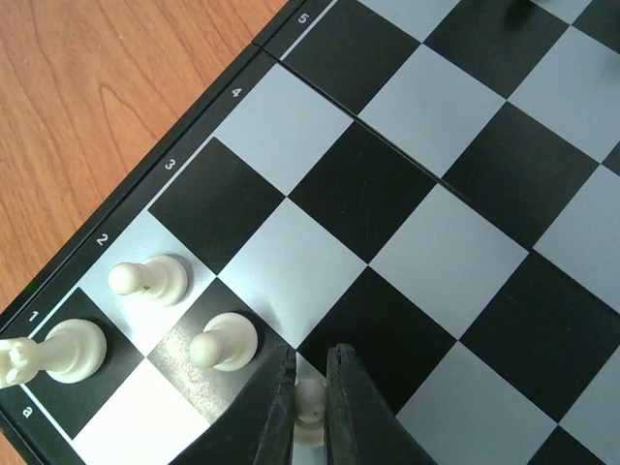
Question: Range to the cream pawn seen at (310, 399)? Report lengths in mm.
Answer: 90

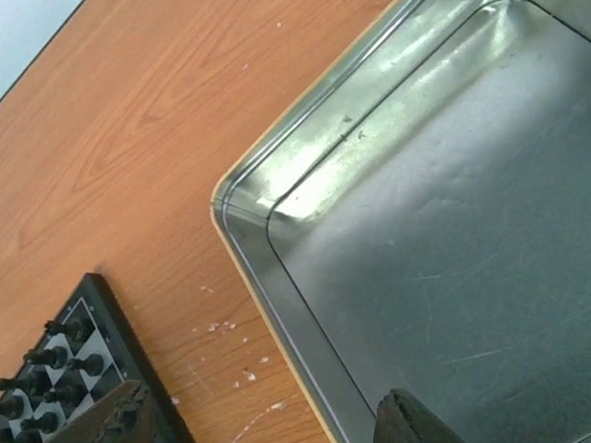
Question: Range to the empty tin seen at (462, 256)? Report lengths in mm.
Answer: 234

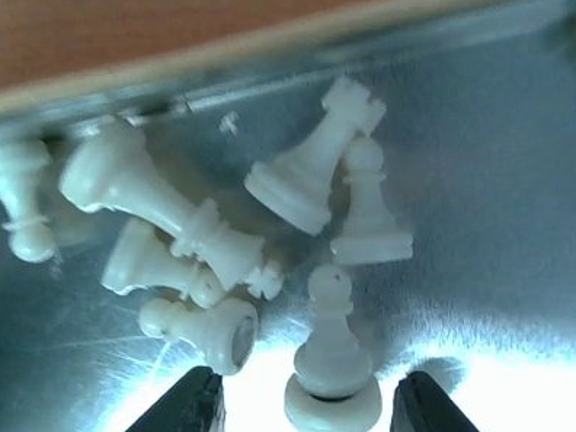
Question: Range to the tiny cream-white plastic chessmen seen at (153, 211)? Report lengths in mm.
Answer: 110

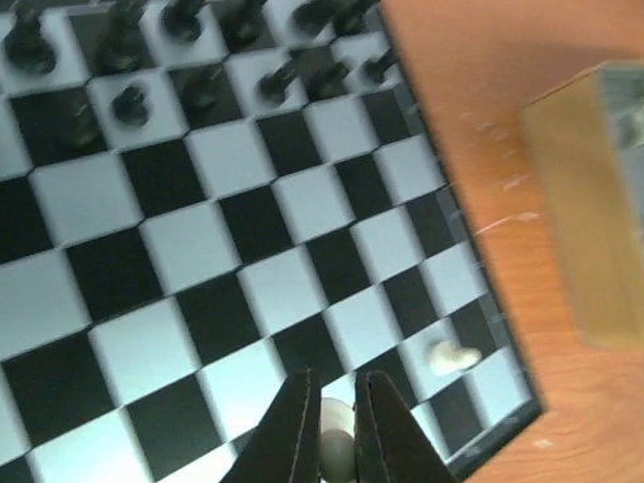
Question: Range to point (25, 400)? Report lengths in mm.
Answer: 184

